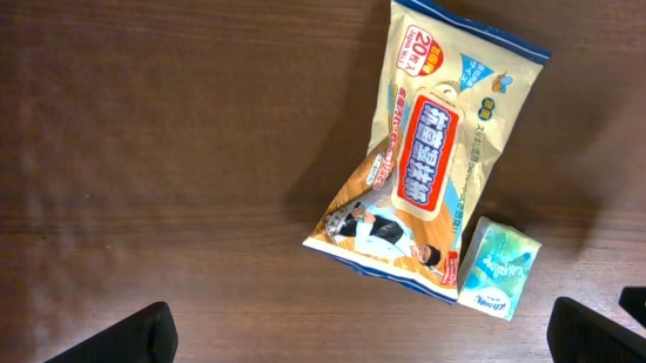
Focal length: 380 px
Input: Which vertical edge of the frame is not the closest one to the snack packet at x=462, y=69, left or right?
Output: left
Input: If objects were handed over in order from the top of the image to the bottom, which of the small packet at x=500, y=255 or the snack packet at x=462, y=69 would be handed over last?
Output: the small packet
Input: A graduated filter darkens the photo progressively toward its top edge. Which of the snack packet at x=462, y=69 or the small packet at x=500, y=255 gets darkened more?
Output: the snack packet
